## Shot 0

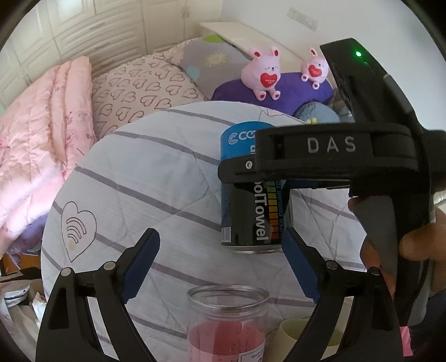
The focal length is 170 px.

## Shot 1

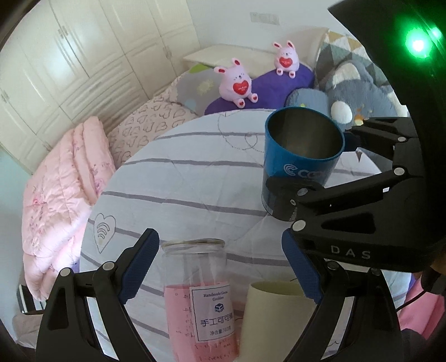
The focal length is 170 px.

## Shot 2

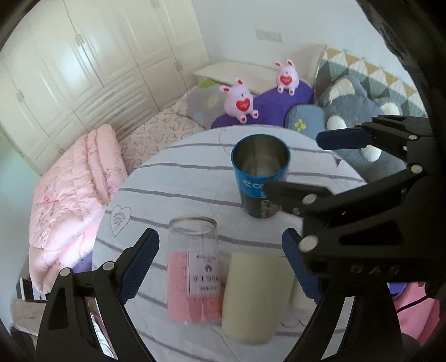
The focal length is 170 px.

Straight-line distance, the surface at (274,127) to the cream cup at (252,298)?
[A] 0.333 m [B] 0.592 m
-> A
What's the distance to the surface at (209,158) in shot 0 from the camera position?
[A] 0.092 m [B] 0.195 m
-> B
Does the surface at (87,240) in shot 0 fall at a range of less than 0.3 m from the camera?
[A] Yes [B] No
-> A
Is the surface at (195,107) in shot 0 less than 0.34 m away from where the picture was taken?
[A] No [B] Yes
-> B
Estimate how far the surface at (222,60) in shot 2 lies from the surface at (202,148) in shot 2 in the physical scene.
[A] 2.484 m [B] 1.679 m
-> B
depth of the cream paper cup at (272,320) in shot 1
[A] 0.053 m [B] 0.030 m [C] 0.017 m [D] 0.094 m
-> D
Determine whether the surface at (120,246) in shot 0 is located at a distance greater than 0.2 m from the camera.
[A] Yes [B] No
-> B
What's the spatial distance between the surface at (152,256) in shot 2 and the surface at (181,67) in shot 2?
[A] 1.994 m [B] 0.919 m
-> A
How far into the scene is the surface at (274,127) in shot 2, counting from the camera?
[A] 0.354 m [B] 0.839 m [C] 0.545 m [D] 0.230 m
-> A
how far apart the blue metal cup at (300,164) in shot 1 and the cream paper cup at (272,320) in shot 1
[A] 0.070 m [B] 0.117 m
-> B
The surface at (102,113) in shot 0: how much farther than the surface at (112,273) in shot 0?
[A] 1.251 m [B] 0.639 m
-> B
